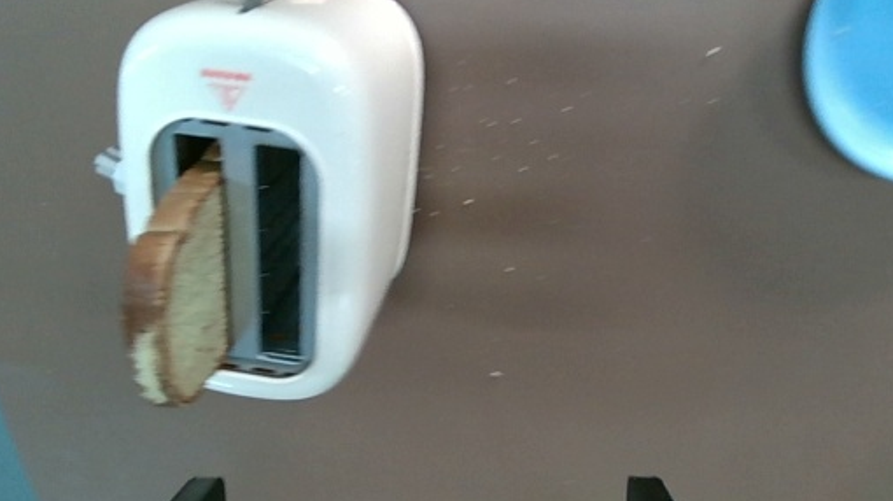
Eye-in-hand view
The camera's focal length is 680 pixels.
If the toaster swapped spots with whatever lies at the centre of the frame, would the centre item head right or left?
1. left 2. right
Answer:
1
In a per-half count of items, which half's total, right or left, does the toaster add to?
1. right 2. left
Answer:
2
